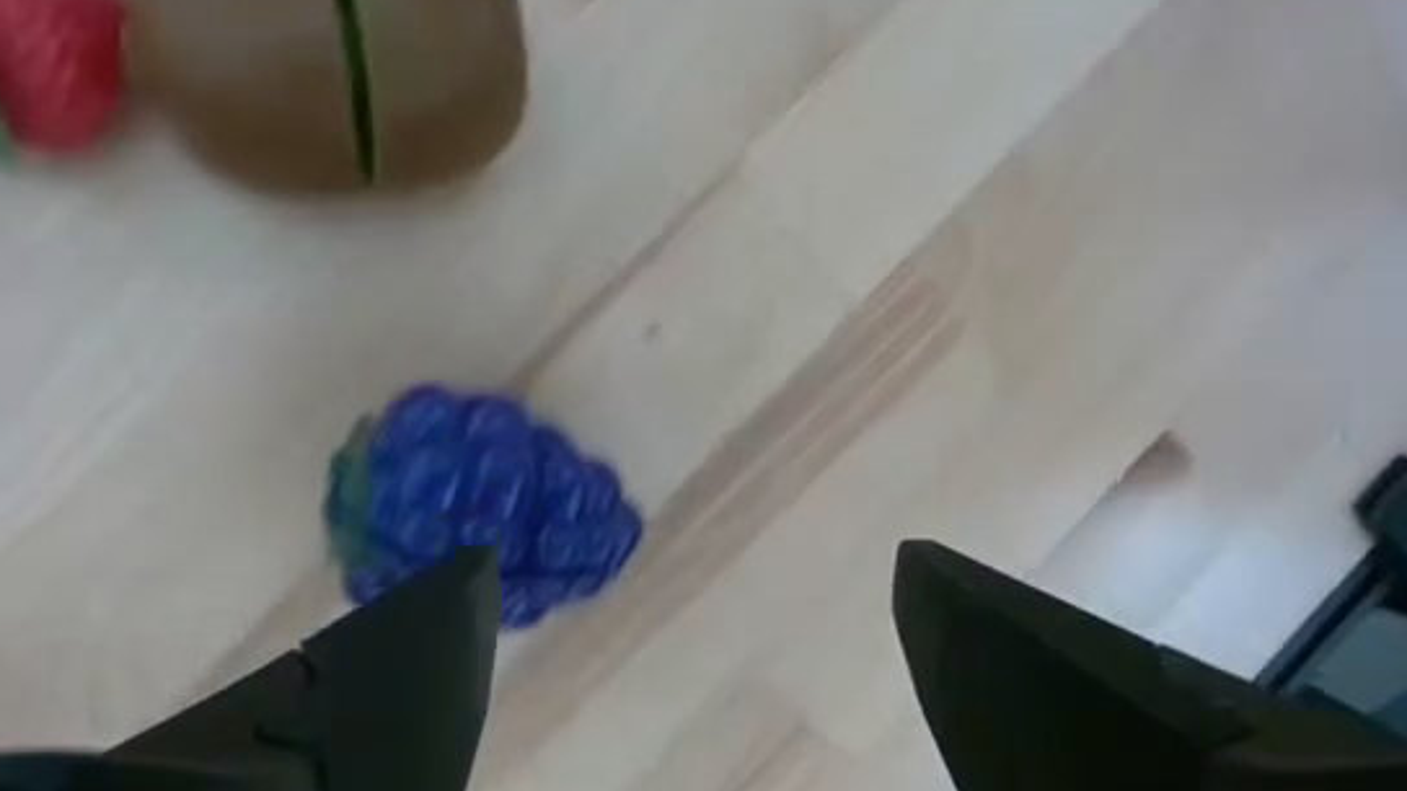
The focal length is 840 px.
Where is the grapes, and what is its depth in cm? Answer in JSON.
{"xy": [482, 505], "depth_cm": 14.9}
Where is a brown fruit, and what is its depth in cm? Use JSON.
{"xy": [322, 71], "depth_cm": 13.0}
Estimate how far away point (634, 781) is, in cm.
20.9
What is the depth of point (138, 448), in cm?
17.0
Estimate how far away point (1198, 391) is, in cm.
23.5
